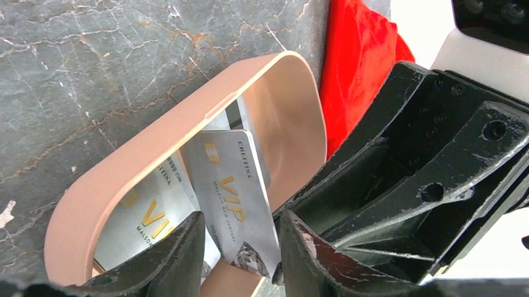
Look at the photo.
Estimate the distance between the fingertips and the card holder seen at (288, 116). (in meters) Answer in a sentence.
Distance from the claw tips to the card holder is estimated at 0.116 meters.
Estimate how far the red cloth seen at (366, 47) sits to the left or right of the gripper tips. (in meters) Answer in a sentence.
Relative to the jaws, the side-to-side position of the red cloth is 0.147 meters right.
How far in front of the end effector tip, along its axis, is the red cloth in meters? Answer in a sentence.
The axial distance from the jaws to the red cloth is 0.273 meters.
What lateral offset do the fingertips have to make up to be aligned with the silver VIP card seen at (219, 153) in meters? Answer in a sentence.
For the fingers to line up with the silver VIP card seen at (219, 153), the hand should shift 0.010 meters left.
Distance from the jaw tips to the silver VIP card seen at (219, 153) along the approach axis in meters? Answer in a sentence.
Ignoring sideways offset, the silver VIP card seen at (219, 153) is ahead of the fingertips along the approach axis by 0.029 meters.
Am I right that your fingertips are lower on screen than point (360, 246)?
No.
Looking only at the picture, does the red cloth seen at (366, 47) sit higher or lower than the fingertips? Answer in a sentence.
The red cloth seen at (366, 47) is higher in the picture.
